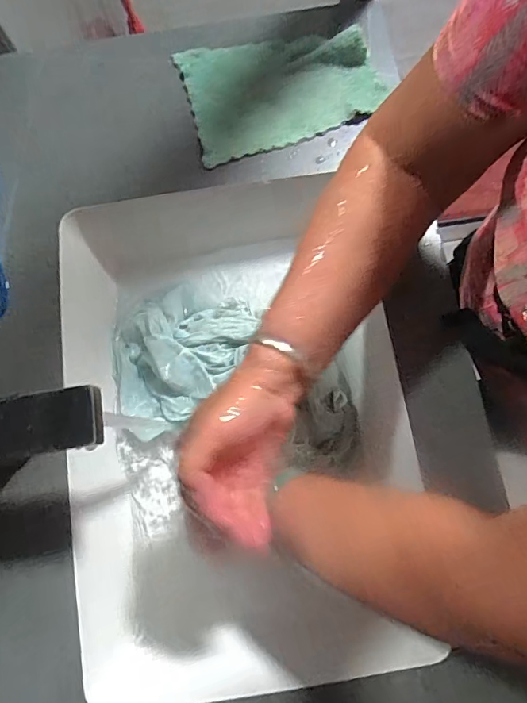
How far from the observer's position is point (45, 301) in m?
0.506

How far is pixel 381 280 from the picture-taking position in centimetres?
37.9

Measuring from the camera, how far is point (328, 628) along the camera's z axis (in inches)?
17.22

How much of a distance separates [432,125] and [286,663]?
478 mm

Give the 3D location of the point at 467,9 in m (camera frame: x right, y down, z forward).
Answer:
(0.120, -0.201, 0.265)

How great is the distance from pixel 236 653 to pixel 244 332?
0.333m

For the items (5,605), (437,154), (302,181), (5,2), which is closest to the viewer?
(437,154)

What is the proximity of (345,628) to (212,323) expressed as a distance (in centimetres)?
35.0

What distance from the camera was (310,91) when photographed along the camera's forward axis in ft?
1.653

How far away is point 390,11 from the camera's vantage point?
521 mm

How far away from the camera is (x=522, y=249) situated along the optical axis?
32.3cm

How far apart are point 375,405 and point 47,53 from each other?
55.0 cm

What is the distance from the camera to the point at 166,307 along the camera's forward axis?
57.3 cm

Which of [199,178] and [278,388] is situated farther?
[199,178]

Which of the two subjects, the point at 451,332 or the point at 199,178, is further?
the point at 199,178

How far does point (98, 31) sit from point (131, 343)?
1136 mm

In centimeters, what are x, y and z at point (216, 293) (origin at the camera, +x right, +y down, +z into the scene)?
(-6.1, -7.5, 58.1)

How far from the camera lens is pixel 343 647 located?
1.372ft

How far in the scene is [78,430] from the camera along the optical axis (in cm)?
32.9

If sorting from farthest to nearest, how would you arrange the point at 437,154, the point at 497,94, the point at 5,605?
1. the point at 5,605
2. the point at 437,154
3. the point at 497,94

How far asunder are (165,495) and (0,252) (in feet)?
1.073

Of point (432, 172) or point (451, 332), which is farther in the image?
point (451, 332)

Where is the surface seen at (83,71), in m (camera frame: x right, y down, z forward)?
(-0.208, -0.324, 0.522)
